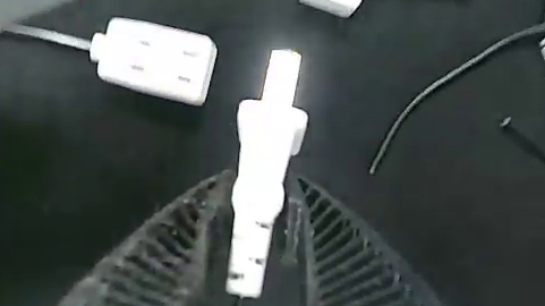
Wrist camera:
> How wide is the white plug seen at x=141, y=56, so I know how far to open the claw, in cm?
3.1 cm
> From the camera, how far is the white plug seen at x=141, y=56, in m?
0.235 m
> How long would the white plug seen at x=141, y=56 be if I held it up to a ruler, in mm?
57 mm
